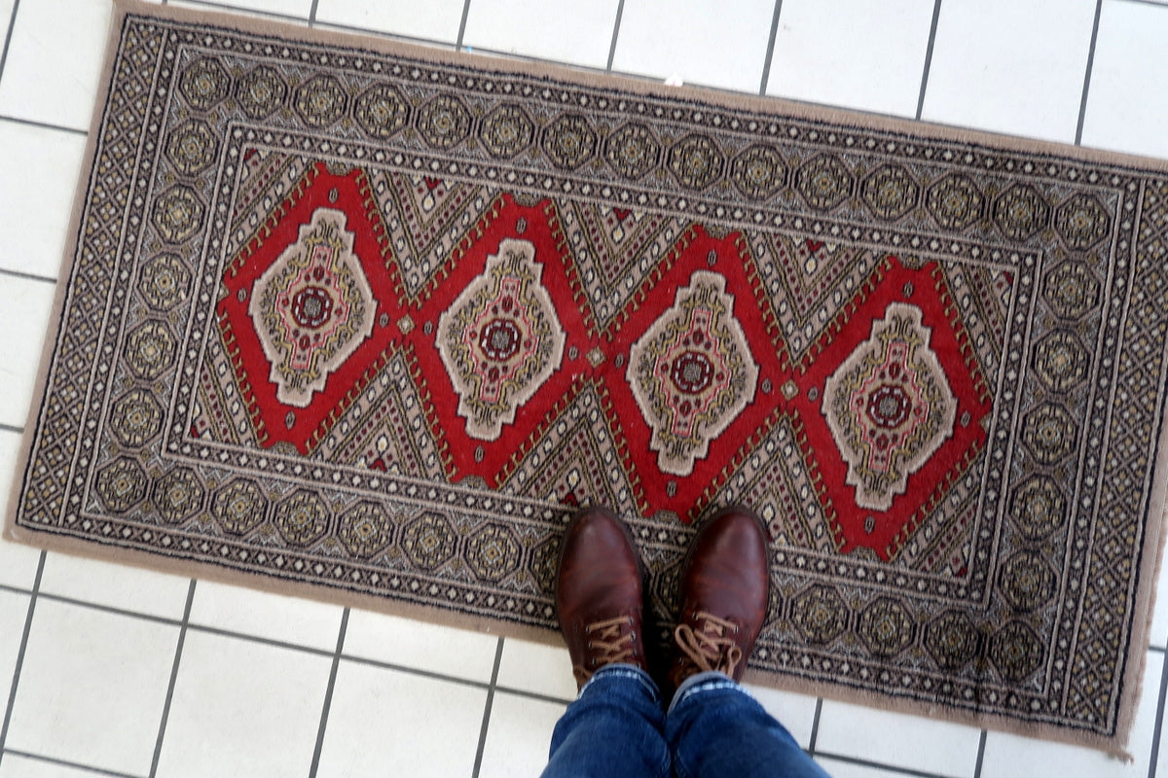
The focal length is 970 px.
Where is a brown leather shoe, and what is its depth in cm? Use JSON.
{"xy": [601, 594], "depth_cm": 121.3}
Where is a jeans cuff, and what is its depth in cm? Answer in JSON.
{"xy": [624, 674], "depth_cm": 117.2}
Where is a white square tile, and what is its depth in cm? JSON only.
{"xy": [420, 645], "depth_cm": 126.7}
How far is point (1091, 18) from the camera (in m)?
1.263
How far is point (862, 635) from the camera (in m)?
1.239
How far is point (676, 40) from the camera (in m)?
1.279
